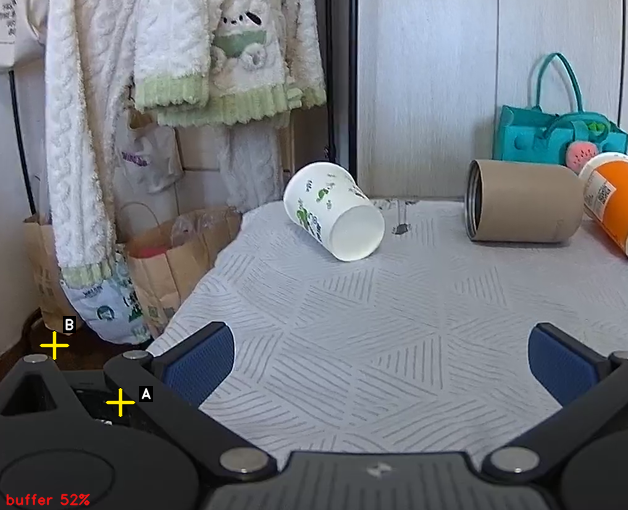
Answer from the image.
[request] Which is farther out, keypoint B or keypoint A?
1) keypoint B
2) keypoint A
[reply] 1)
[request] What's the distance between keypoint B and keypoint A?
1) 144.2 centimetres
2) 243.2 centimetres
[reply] 1)
